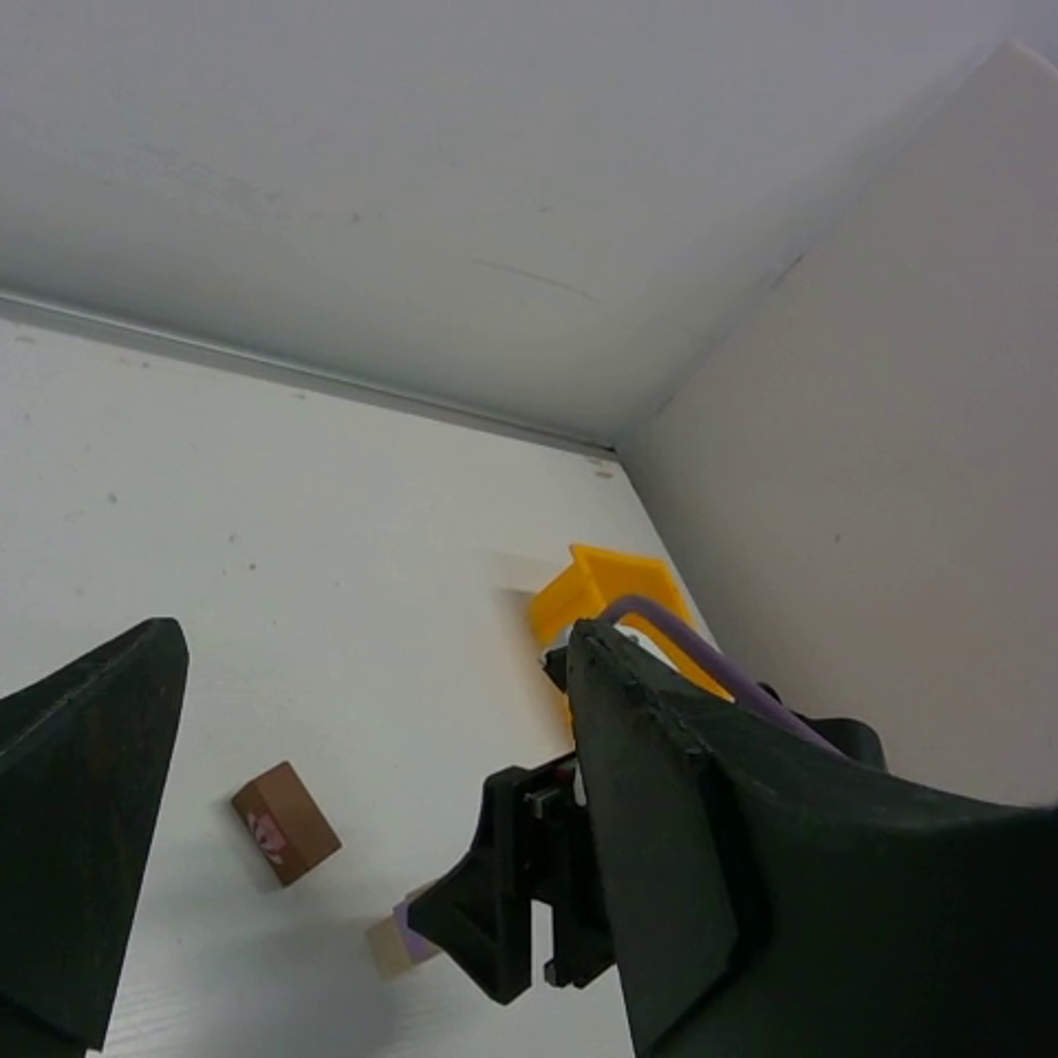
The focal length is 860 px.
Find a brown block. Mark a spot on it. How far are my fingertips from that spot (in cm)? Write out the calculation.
Where the fingertips would meet: pixel (371, 636), depth ≈ 14.9 cm
Brown block: pixel (283, 825), depth ≈ 45.7 cm
Forward = object depth - fingertip depth = 45.7 - 14.9 = 30.8 cm
Right of the fingertips ≈ -5.9 cm
Down from the fingertips ≈ 13.5 cm
Straight-line distance = sqrt(forward^2 + right^2 + down^2) = sqrt(30.8^2 + (-5.9)^2 + 13.5^2) = 34.1 cm
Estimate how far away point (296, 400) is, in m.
0.714
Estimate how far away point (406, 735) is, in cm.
57.1
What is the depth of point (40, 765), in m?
0.094
